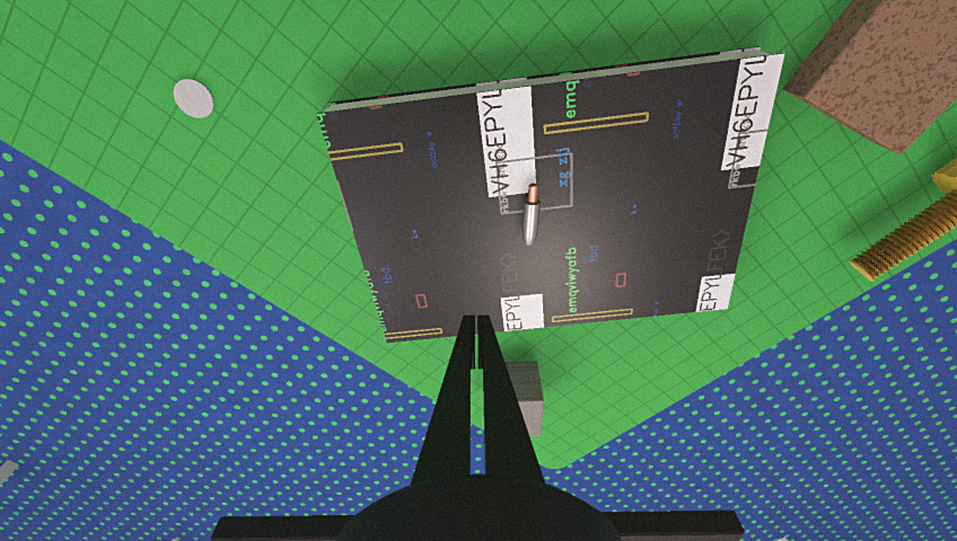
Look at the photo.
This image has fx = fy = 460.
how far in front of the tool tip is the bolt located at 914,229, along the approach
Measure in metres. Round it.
around 0.11 m

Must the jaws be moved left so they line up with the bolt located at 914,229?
no

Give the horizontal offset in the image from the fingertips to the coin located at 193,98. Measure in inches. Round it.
left by 6 in

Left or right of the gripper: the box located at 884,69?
right

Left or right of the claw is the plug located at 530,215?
right

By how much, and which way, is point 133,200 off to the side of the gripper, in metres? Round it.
left by 0.22 m

